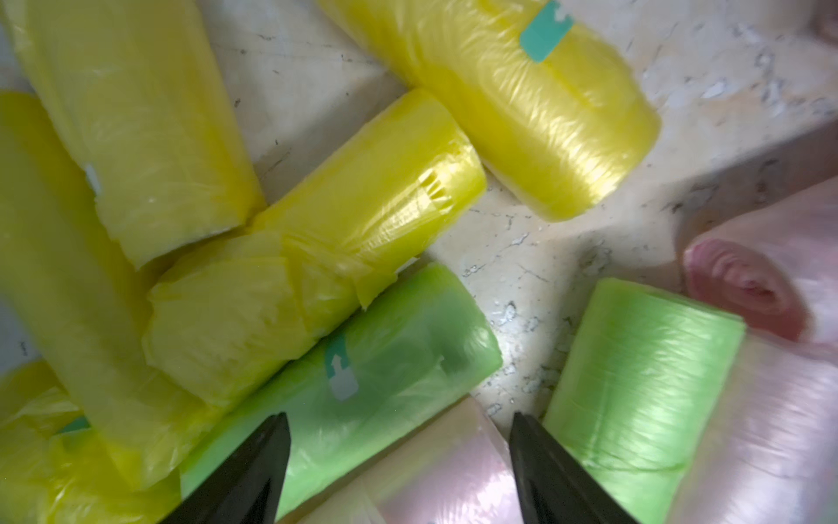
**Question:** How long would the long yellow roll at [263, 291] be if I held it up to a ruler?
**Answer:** 5.0 inches

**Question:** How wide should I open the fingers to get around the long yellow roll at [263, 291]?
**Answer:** 1.7 inches

